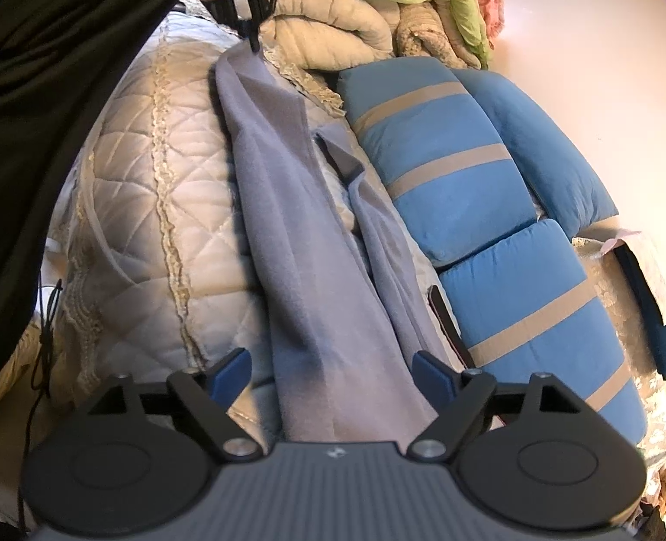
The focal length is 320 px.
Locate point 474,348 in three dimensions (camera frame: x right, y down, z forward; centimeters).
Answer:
(27.2, 14.9, 56.4)

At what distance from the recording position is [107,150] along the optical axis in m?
0.20

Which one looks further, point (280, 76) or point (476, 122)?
point (476, 122)

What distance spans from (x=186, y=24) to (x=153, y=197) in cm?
39.8

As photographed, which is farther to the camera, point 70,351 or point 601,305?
point 601,305

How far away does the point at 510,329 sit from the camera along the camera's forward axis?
1.782ft

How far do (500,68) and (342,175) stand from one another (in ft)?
3.51

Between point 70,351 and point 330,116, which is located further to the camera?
point 330,116

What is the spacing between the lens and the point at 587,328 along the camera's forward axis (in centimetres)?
49.4

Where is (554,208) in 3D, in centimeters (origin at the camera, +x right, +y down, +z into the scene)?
(54.9, -15.7, 65.1)

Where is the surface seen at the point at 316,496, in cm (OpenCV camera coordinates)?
(-0.3, 3.6, 4.3)

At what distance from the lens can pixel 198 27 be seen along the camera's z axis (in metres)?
0.37

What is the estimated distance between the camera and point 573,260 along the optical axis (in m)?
0.56

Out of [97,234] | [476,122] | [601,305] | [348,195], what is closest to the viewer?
[97,234]

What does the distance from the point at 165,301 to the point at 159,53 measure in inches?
12.21

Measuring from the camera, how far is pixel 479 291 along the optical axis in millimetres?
589

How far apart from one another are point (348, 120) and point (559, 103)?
813 mm

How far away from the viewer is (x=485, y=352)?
55.2 cm

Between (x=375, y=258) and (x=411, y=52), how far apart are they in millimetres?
787

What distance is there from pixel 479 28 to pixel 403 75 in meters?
0.38

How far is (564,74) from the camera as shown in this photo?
0.81 m

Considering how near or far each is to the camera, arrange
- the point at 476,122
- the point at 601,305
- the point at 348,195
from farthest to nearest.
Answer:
the point at 476,122, the point at 601,305, the point at 348,195

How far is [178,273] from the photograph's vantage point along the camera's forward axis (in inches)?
6.54
